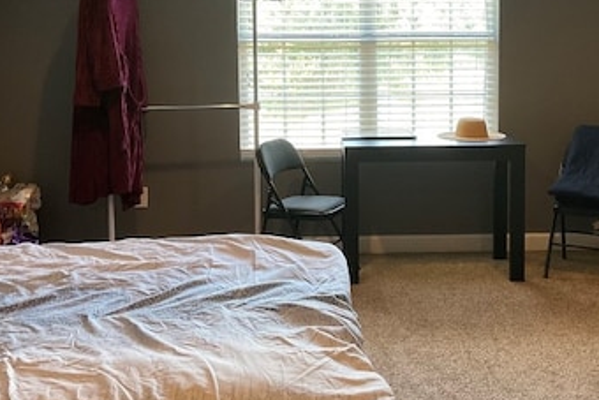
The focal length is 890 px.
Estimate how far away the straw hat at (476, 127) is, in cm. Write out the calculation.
Edge pixels: (438, 135), (506, 135)
True size ≈ 37.1 cm
Apparent size = 506 - 438 = 68 px
Depth = focal length * true size / apparent size = 890 * 37.1 / 68 = 485.6 cm
